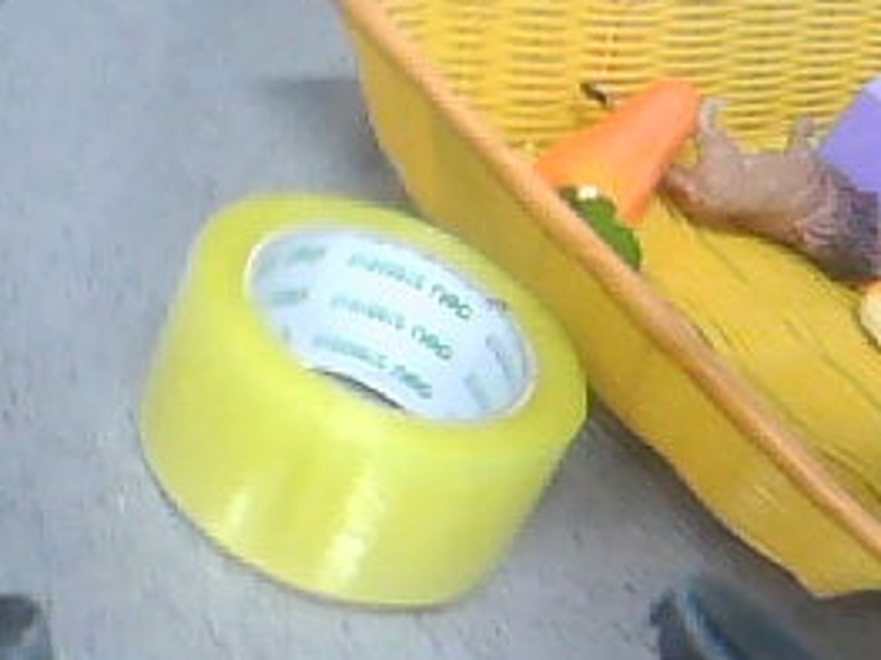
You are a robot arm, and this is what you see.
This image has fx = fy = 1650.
Does a 7 centimetres opening suffice to grasp the tape seen at [363, 403] across its width? Answer yes or no. No
